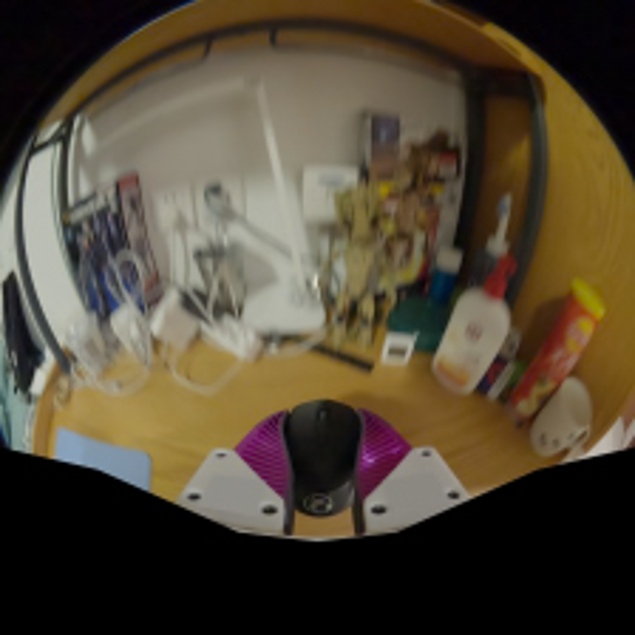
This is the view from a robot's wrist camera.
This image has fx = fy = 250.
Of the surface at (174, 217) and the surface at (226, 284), the surface at (226, 284) is lower.
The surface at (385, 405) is 0 centimeters above the table.
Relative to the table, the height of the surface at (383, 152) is 29 centimeters.
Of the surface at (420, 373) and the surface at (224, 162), the surface at (224, 162) is higher.
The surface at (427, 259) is 9 centimeters above the table.
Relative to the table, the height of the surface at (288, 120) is 35 centimeters.
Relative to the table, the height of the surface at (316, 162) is 26 centimeters.
